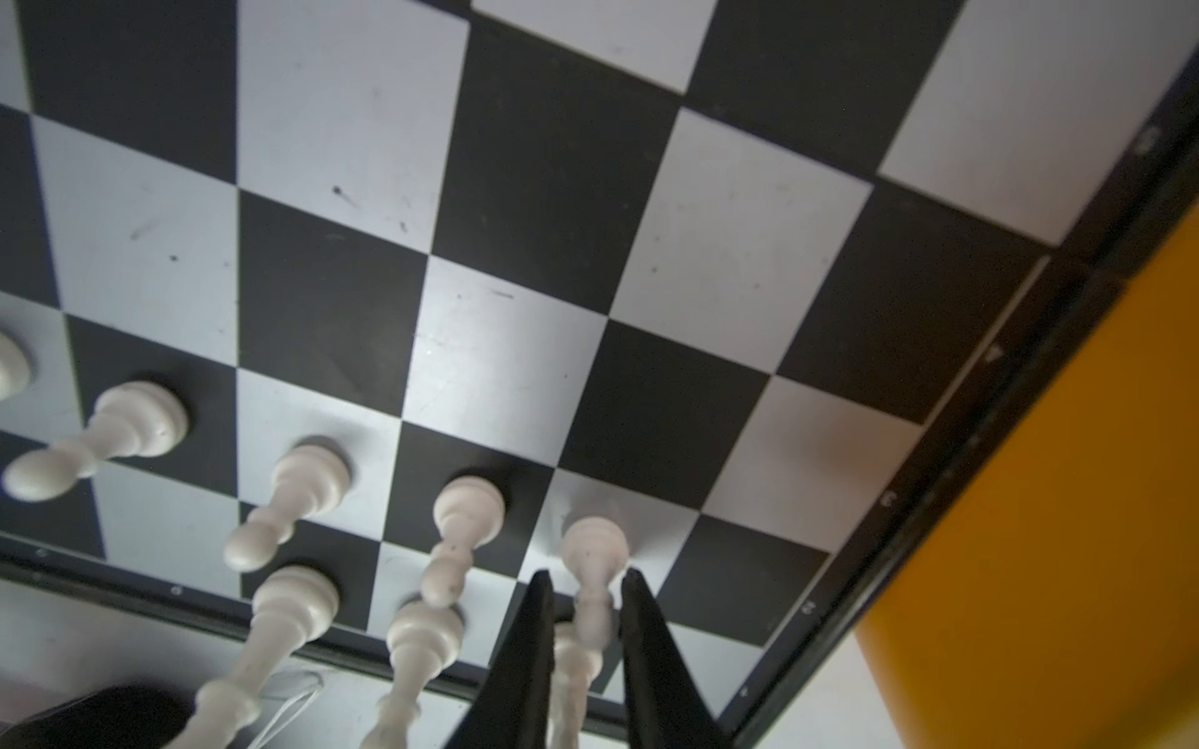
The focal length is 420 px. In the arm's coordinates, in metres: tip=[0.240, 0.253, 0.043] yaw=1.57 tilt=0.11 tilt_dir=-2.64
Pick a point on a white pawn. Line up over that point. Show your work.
White pawn: at (594, 541)
Spot straight below the gripper: (581, 552)
Offset right in the picture ≈ 0.003 m
Offset up in the picture ≈ 0.010 m
Picture right, in the arm's axes = (cos(yaw), sin(yaw)) = (cos(1.57), sin(1.57)) = (0.001, 1.000)
Picture up, in the arm's axes = (-sin(yaw), cos(yaw)) = (-1.000, 0.001)
Move = offset right * picture right + offset up * picture up = 0.003 * (0.001, 1.000) + 0.010 * (-1.000, 0.001) = (-0.010, 0.003) m
Target = tip + move = (0.240, 0.253) + (-0.010, 0.003) = (0.230, 0.256) m
Distance to move = sqrt((-0.010)^2 + 0.003^2) = 0.010 m
Lined up already (within 0.02 m)? 0.010 < 0.02, so yes
